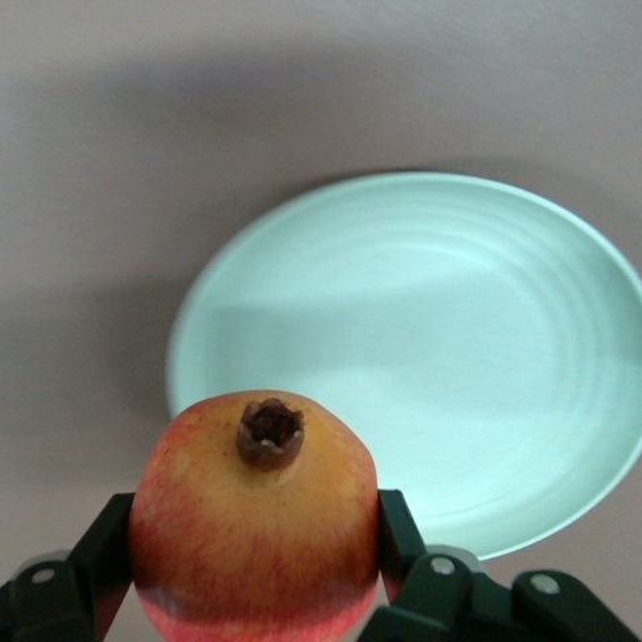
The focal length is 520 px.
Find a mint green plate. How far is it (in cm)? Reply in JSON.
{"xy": [451, 310], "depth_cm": 24.7}
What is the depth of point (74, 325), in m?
0.281
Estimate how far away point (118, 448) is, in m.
0.320
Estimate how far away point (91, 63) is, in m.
0.217
